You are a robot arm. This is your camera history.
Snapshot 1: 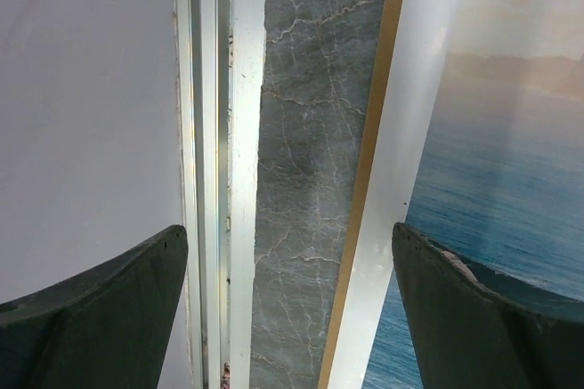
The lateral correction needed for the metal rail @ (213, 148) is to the left.
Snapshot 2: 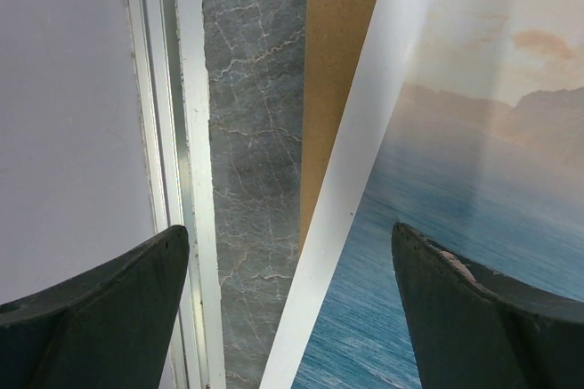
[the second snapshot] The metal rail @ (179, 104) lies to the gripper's left.
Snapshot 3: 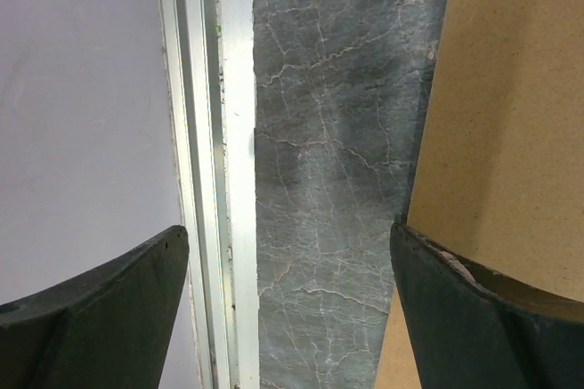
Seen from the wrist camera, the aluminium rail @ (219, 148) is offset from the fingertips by 36 millimetres to the left.
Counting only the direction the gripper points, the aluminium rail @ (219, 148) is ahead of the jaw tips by 59 millimetres.
